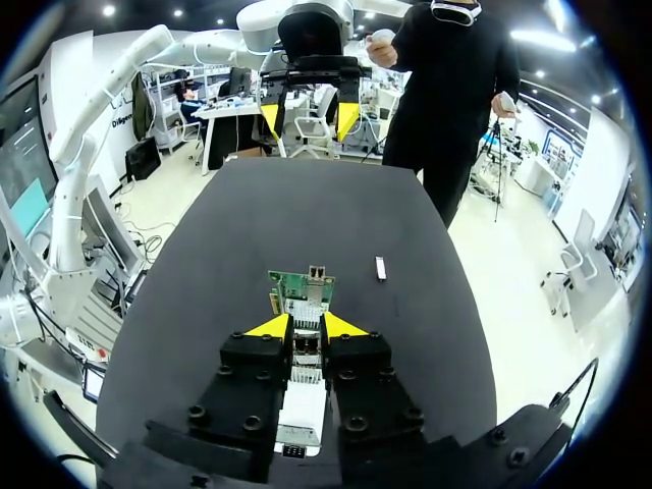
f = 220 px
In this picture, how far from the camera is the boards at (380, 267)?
38 centimetres
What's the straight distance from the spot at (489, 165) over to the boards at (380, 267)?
392 centimetres
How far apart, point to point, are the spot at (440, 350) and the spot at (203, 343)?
37 centimetres
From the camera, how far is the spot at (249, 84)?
204 centimetres
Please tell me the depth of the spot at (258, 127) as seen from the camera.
220 centimetres
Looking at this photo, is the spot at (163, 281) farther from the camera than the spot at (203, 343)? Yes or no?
yes
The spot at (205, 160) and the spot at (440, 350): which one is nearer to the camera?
the spot at (440, 350)
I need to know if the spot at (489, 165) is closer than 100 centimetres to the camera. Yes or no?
no
